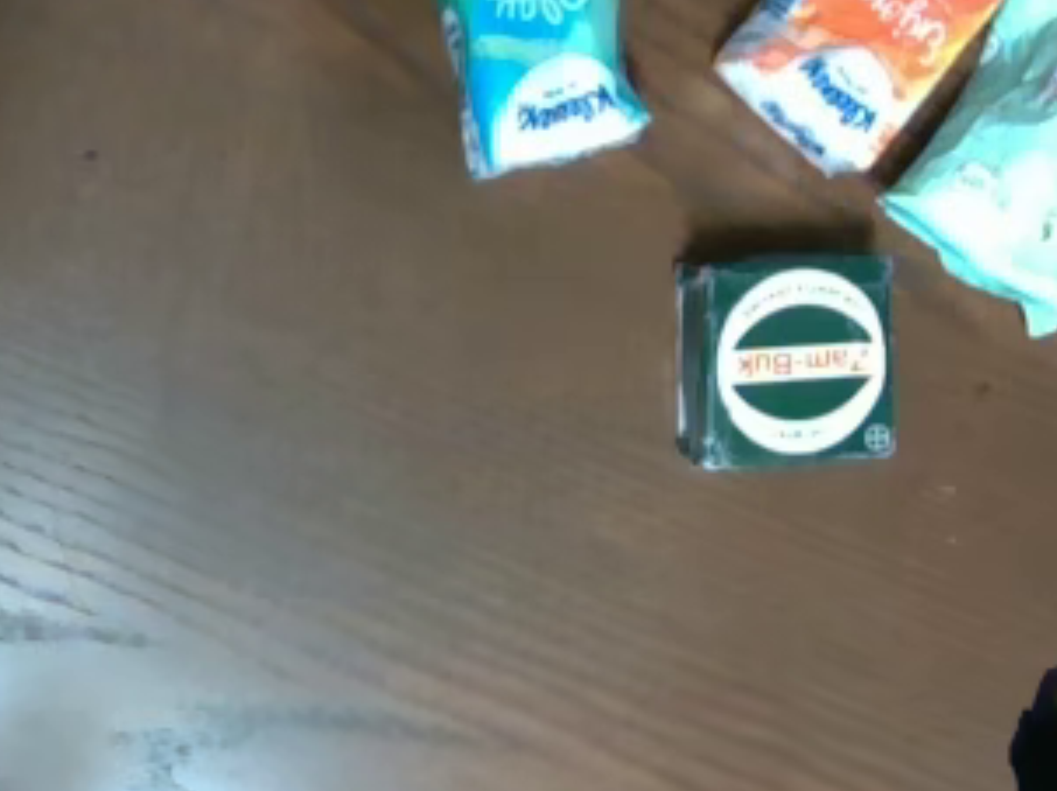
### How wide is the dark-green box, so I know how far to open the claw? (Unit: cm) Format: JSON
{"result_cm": 6}

